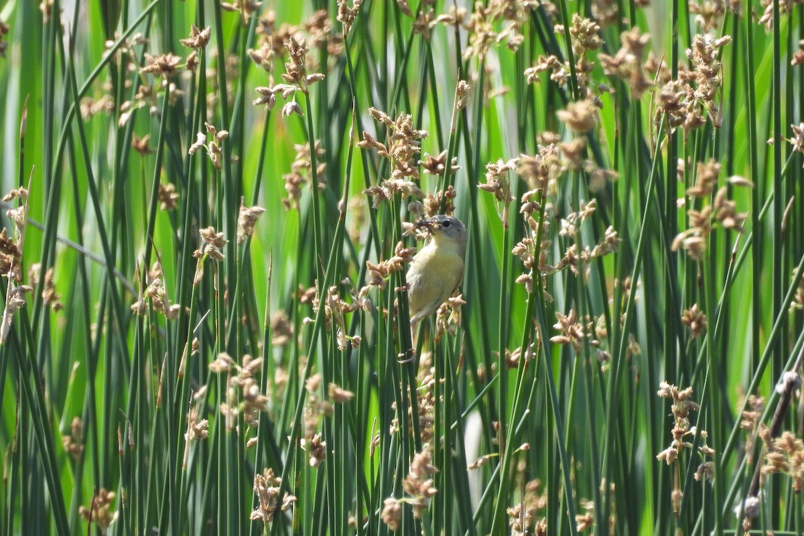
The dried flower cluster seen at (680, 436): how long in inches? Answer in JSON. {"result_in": 3.3}
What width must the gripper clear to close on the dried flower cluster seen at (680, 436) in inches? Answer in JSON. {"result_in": 1.4}
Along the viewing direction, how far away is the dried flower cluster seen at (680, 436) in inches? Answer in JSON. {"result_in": 35.3}
